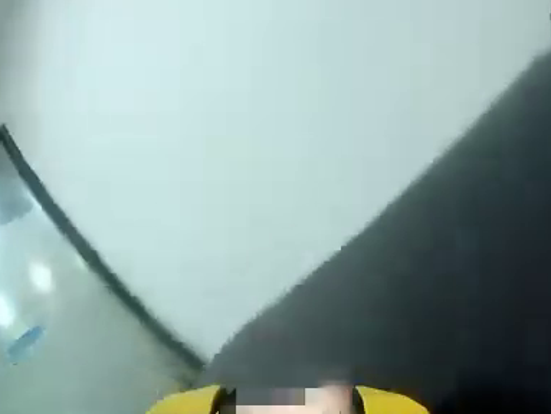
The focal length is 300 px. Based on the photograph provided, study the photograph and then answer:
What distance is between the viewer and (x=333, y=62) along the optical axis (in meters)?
0.341

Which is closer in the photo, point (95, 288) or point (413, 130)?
point (413, 130)

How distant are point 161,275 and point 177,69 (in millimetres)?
420

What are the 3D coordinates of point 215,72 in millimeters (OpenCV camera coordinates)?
(-89, -197, 405)

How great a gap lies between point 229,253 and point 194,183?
135mm

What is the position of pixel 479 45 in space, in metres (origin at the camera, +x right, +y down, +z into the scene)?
(0.229, -0.201, 0.257)

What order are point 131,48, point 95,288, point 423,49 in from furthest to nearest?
point 95,288 → point 131,48 → point 423,49

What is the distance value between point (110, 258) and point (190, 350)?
1.018 ft

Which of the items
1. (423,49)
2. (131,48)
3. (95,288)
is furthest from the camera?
(95,288)

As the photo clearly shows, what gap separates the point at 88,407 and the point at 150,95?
0.955 m

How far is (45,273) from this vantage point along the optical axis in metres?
0.874

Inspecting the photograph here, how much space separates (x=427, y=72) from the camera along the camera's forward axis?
30.0 centimetres

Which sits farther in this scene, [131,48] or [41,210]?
[41,210]

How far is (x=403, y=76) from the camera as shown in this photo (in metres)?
0.314

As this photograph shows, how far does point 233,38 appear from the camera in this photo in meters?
0.374

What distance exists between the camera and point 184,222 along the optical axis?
53.5 cm

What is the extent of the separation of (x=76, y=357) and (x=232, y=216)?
0.831m

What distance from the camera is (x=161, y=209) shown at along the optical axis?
21.53 inches

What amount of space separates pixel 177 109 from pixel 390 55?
0.323m

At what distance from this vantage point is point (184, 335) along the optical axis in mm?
664

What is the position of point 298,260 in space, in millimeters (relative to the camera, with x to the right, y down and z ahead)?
(36, 84, 468)

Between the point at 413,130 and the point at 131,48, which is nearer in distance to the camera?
the point at 413,130

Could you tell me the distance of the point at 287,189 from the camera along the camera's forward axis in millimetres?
434
